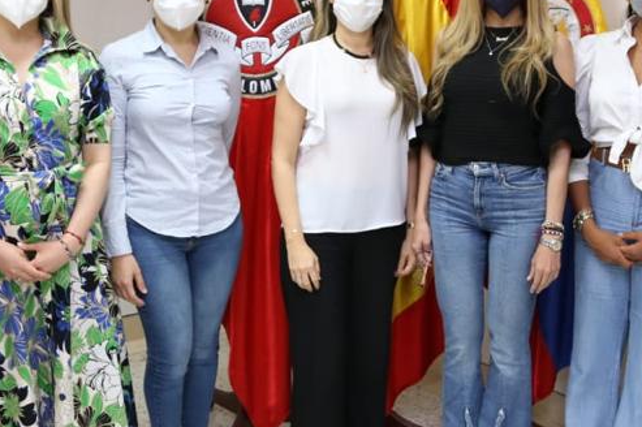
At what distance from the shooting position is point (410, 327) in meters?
2.99

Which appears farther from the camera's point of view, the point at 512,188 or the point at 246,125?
the point at 246,125

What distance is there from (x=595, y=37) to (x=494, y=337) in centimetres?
93

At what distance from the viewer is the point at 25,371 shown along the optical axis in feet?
7.45

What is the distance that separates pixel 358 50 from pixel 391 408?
1303 mm

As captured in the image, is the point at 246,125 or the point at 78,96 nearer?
the point at 78,96

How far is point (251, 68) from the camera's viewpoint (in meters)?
2.86

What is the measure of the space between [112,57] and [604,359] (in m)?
1.61

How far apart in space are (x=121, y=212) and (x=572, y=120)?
4.08ft

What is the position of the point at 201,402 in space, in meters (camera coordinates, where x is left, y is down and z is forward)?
(0.35, 0.56, 2.63)

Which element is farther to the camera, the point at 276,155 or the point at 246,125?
the point at 246,125

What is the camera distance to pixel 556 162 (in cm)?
241

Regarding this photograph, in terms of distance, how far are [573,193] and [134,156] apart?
124 centimetres

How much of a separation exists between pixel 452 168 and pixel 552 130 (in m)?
0.30

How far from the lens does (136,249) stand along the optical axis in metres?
2.41

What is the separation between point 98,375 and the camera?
2353 millimetres

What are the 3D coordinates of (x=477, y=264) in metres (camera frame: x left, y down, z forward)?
(-0.45, 0.15, 2.50)

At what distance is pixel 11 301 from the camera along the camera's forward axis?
2.22m

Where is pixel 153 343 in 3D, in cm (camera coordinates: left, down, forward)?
(47, 36, 251)

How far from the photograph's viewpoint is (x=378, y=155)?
2.45m

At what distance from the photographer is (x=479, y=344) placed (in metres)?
2.58
